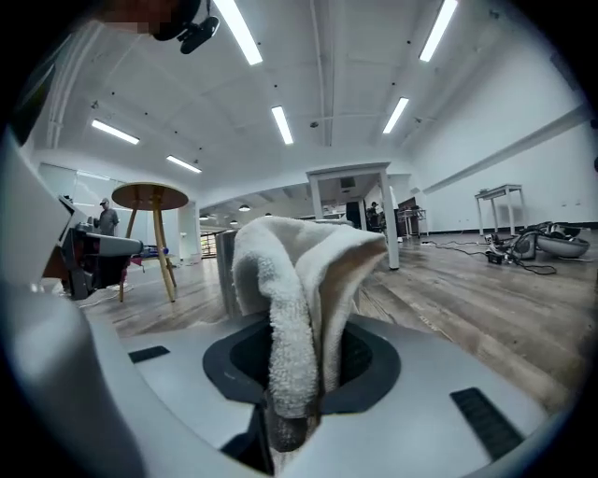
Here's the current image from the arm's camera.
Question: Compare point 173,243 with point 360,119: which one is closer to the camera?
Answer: It's point 360,119.

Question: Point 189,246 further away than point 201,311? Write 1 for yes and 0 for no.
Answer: 1

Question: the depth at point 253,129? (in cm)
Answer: That's 334 cm.

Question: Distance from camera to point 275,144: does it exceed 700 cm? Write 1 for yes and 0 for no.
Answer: 0

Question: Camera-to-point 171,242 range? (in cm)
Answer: Somewhere near 355 cm.

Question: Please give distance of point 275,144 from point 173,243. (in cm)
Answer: About 468 cm apart.

